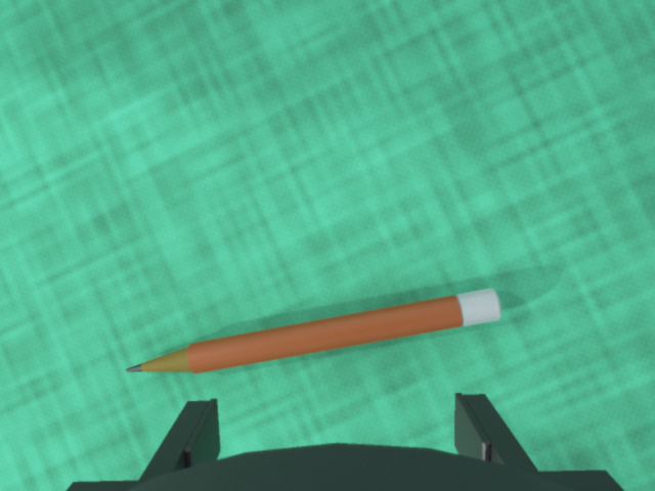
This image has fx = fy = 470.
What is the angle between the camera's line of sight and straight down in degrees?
Roughly 5°.
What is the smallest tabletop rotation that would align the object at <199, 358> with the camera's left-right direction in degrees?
Roughly 11°.
